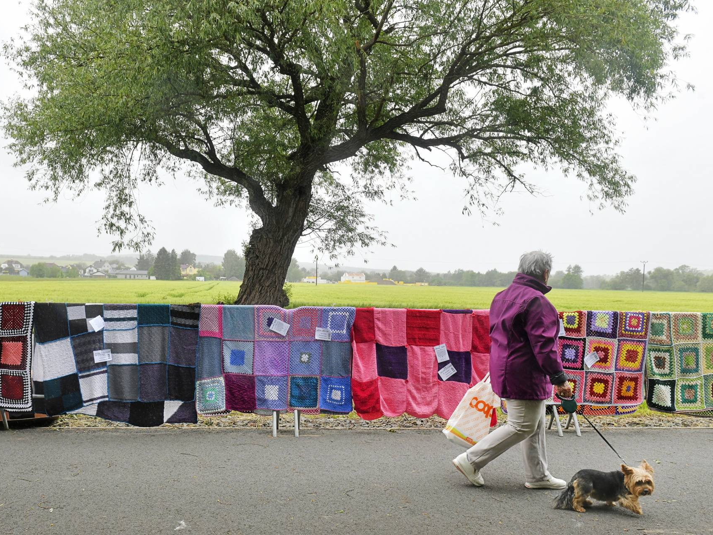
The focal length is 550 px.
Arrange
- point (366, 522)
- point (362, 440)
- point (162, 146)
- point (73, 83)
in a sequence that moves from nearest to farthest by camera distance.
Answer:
point (366, 522) → point (362, 440) → point (73, 83) → point (162, 146)

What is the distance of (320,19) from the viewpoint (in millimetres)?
9620

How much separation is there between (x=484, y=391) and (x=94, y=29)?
11493mm

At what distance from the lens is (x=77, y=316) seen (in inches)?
257

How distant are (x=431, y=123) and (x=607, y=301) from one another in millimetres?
7525

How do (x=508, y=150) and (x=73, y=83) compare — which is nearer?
(x=73, y=83)

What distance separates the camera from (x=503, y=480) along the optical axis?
15.8 ft

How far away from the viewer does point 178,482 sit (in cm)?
465

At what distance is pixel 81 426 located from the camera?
659 cm

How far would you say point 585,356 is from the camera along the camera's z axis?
677 cm

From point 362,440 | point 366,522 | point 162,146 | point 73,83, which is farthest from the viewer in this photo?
point 162,146

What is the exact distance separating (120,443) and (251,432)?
1.39 m

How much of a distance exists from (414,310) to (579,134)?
9125 millimetres

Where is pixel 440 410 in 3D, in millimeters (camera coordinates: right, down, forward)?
(1020, 1724, 6653)

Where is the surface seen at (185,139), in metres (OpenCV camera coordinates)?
(-4.14, -3.09, 13.34)

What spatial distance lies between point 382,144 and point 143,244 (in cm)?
744

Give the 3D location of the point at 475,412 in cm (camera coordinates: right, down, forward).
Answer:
(106, 129, 488)

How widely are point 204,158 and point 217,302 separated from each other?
4517 millimetres

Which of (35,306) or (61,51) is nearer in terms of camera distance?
(35,306)

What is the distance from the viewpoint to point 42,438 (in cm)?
602

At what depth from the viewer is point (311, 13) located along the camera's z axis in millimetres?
9613

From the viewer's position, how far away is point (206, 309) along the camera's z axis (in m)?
6.65
